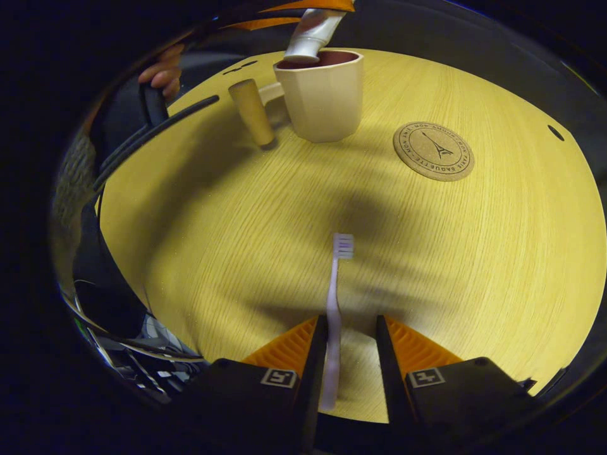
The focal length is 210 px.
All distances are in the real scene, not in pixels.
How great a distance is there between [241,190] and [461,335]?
10.13 inches

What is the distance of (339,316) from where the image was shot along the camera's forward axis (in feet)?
0.452

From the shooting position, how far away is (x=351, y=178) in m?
0.177

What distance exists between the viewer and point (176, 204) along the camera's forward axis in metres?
0.231

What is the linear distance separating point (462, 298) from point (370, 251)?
0.091 m

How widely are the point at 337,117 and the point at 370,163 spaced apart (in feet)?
0.197

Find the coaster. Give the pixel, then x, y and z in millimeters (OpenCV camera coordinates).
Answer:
(434, 151), at (130, -93, 165)

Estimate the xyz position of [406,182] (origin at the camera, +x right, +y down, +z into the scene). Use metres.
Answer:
(0.092, -0.048, 0.162)

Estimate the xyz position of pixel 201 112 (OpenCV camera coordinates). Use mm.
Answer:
(-234, -272, 326)

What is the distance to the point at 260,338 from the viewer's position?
5.84 inches

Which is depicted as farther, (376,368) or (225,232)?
(225,232)

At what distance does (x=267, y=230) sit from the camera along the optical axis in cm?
17.9

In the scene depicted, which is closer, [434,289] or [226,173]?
[434,289]

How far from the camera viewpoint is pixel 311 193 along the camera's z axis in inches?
7.13

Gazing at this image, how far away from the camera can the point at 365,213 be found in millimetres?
161

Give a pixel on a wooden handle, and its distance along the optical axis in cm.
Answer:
(251, 112), 14.4 cm

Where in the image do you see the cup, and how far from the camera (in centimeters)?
(322, 95), 13.4 centimeters

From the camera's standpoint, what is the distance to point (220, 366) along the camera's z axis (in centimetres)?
6.9

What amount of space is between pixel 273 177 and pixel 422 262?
0.539 feet

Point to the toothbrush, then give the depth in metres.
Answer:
(334, 309), 0.140 metres

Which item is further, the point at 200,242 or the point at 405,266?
the point at 200,242
